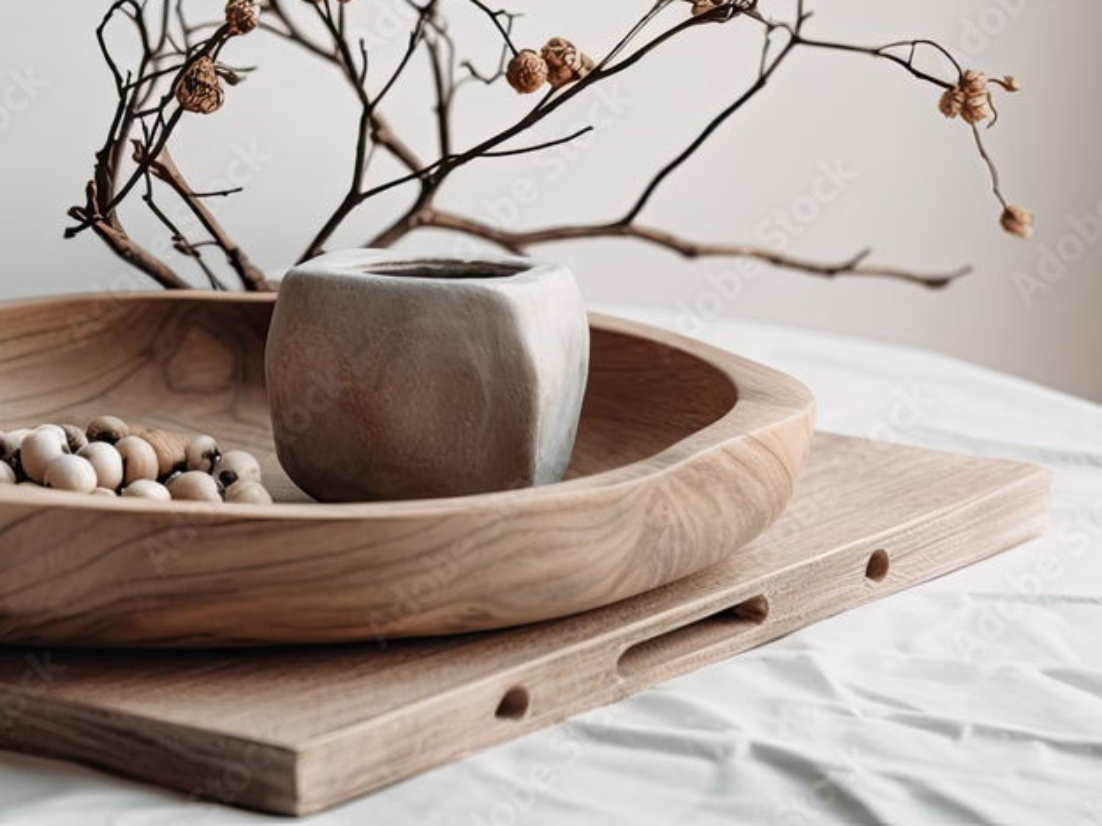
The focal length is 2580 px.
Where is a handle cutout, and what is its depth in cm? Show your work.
Pixel: (694, 634)
Endpoints: (618, 666), (770, 604)
Size in pixels = √((770 - 618)² + (666 - 604)²) = 164 px
Physical size ≈ 5.3 cm
Depth = focal length · physical size / size in pixels = 2580 · 5.3 / 164 = 83.4 cm
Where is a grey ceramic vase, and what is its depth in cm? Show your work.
Pixel: (426, 374)
Endpoints: (268, 384), (585, 367)
Size in pixels = √((585 - 268)² + (384 - 367)²) = 317 px
Physical size ≈ 10.8 cm
Depth = focal length · physical size / size in pixels = 2580 · 10.8 / 317 = 87.9 cm
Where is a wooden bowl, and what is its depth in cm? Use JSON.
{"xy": [178, 566], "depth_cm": 74.8}
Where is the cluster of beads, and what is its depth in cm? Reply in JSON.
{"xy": [95, 460], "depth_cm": 88.3}
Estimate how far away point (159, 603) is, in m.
0.751
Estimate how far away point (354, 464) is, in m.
0.883
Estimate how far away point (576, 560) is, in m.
0.776
